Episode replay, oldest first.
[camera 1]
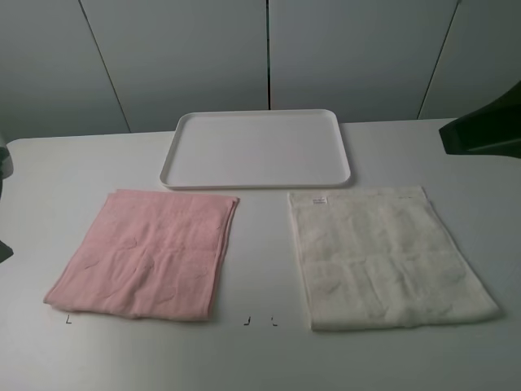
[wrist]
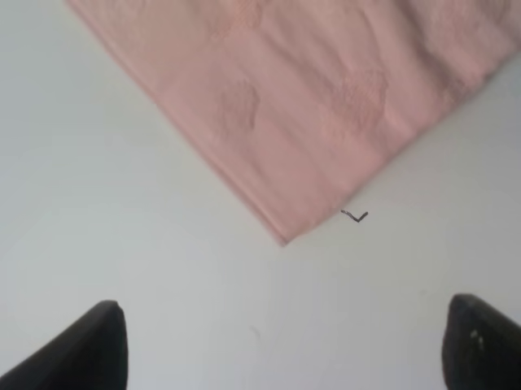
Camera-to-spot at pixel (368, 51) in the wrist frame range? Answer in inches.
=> 10.5 inches.
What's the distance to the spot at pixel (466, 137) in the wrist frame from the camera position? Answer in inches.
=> 10.5 inches.
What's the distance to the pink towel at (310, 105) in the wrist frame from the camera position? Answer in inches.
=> 10.8 inches.
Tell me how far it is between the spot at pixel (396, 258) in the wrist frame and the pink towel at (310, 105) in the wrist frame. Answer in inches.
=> 3.9 inches.
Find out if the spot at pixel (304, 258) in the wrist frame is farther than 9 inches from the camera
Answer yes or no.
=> Yes.
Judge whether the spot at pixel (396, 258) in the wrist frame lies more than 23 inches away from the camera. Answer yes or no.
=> No.
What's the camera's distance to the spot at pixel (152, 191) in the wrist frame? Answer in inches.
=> 11.7 inches.
